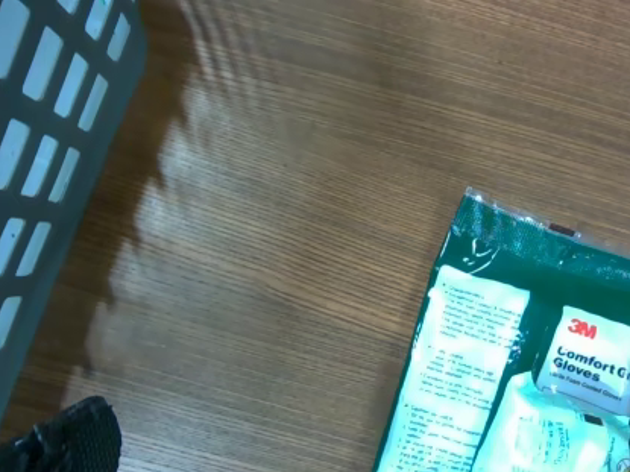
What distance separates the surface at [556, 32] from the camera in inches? 11.1
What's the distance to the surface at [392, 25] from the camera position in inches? 11.4
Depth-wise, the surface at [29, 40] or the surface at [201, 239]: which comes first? surface at [29, 40]
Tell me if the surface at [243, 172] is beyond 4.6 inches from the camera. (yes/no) yes
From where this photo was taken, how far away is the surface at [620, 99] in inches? 10.8
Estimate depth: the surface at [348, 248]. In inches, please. 11.1
